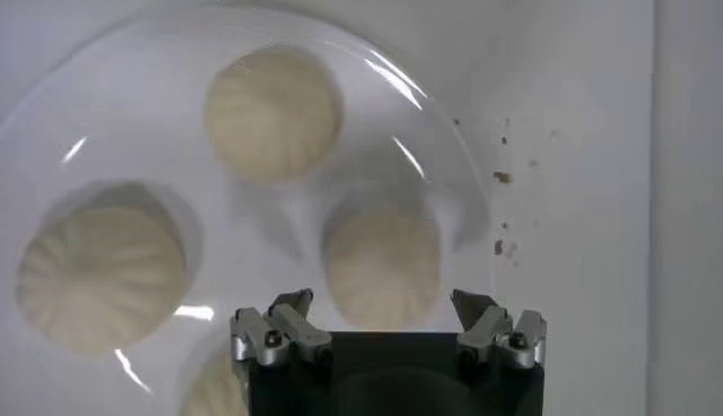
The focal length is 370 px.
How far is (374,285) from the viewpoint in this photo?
250 millimetres

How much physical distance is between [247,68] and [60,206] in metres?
0.136

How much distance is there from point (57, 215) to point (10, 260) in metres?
0.033

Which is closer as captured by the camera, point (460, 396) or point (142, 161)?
point (460, 396)

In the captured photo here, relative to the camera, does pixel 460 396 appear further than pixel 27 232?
No

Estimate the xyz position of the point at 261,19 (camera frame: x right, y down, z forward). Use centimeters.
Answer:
(-6.3, -11.5, 22.3)

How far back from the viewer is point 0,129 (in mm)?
198

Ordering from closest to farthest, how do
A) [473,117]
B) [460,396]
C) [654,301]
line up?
[460,396] → [473,117] → [654,301]

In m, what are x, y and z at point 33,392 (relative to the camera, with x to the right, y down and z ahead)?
(-0.192, 0.106, 0.213)

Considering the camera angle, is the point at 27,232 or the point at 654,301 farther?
the point at 654,301

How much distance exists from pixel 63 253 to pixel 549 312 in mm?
332

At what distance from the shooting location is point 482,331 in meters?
0.160

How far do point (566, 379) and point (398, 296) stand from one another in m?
0.157

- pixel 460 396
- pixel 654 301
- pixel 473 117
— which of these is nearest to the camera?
pixel 460 396

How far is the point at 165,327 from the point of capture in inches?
9.00

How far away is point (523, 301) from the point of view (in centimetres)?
28.1

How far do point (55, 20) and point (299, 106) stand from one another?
153 mm

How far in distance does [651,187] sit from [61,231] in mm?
429

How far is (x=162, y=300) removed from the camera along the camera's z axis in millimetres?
228

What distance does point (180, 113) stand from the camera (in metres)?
0.227

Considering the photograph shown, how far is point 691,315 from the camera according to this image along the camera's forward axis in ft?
0.965

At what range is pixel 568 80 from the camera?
0.293 meters

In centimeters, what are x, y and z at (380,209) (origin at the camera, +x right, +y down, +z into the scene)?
(1.0, 0.0, 25.5)
